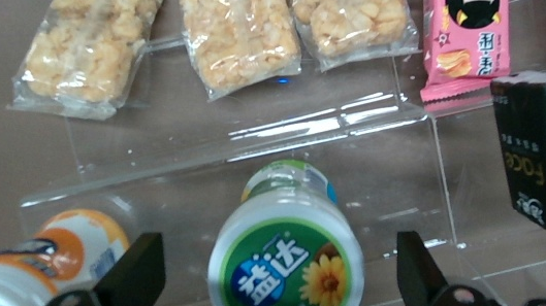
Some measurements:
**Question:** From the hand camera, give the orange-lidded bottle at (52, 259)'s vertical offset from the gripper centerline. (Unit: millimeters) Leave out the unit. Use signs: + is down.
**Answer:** +14

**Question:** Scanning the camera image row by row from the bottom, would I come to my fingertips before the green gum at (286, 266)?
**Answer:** no

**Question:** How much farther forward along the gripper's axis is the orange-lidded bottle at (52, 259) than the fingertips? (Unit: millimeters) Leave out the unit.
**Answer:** 6

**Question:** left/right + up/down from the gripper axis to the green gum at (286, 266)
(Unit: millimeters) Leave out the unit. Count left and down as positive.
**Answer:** (-2, +2)

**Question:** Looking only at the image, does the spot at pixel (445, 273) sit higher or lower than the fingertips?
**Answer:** lower

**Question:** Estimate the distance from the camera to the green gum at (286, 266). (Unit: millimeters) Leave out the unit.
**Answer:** 137

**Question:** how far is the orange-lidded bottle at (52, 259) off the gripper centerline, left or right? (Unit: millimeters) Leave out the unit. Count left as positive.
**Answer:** +97

